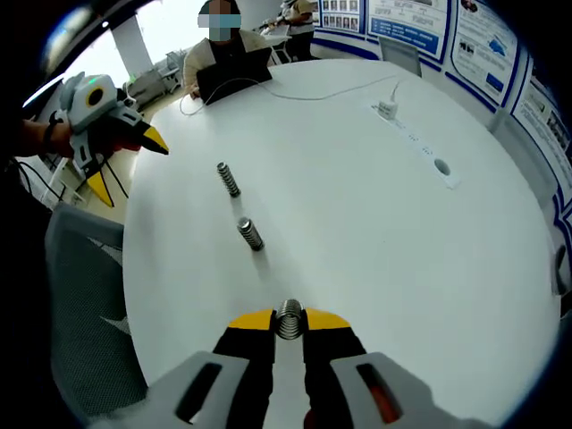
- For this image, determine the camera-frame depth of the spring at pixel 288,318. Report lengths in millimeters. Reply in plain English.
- Seen from the camera, the spring at pixel 288,318 lies at a depth of 98mm.
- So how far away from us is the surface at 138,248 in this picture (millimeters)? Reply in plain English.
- The camera sees the surface at 138,248 at a depth of 230mm.
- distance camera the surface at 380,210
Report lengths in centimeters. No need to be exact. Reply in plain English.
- The distance between the lens and the surface at 380,210 is 23cm.
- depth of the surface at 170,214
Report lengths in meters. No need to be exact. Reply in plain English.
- Along the camera's viewing axis, the surface at 170,214 is 0.25m out.
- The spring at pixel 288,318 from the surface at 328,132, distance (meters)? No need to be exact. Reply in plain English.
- In the real scene, the spring at pixel 288,318 and the surface at 328,132 are separated by 0.31m, point to point.
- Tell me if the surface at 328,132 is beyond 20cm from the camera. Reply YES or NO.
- YES
